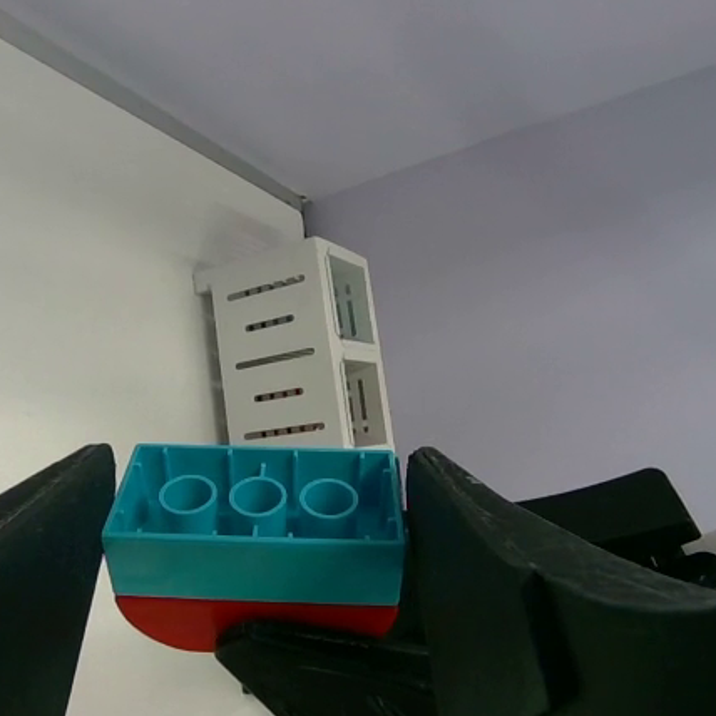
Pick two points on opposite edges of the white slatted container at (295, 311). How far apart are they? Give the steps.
Physical size ≈ 14.7 cm
Edge pixels: (220, 363), (376, 338)
Apparent size = √((376 - 220)² + (363 - 338)²) = 158 px
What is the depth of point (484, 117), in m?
0.71
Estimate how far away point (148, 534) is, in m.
0.13
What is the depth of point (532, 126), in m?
0.73
